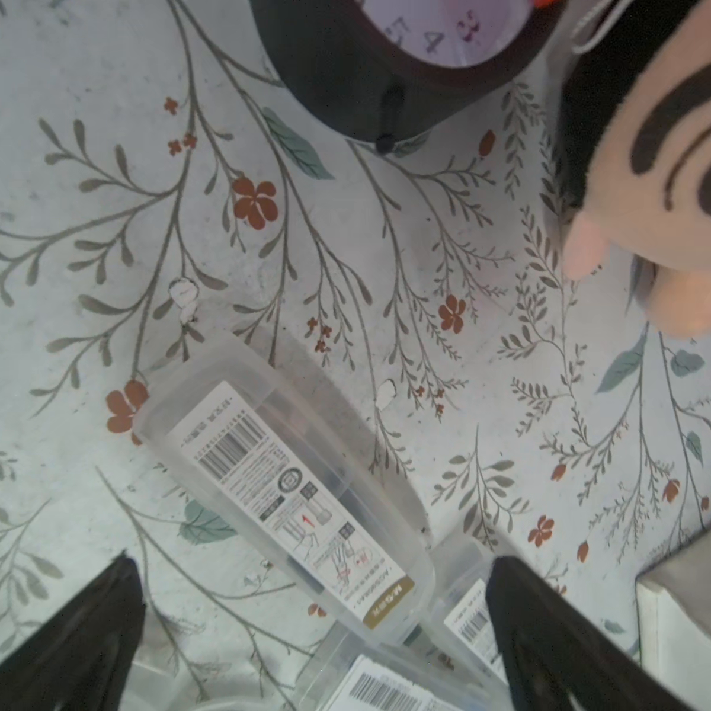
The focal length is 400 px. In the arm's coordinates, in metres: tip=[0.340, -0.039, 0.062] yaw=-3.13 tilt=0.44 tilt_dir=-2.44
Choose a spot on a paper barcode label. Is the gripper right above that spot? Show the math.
Paper barcode label: at (221, 435)
Where the gripper would land: (282, 484)
Error right in the picture ≈ -0.019 m
Error up in the picture ≈ 0.018 m
Picture right, in the arm's axes = (cos(yaw), sin(yaw)) = (cos(-3.13), sin(-3.13)) = (-1.000, -0.012)
Picture up, in the arm's axes = (-sin(yaw), cos(yaw)) = (0.012, -1.000)
Move = error right * picture right + error up * picture up = -0.019 * (-1.000, -0.012) + 0.018 * (0.012, -1.000) = (0.019, -0.018) m
Goal = tip + move = (0.340, -0.039) + (0.019, -0.018) = (0.359, -0.057) m
Distance to move = sqrt(0.019^2 + (-0.018)^2) = 0.026 m
Lined up (within 0.02 m)? 0.026 >= 0.02, so no
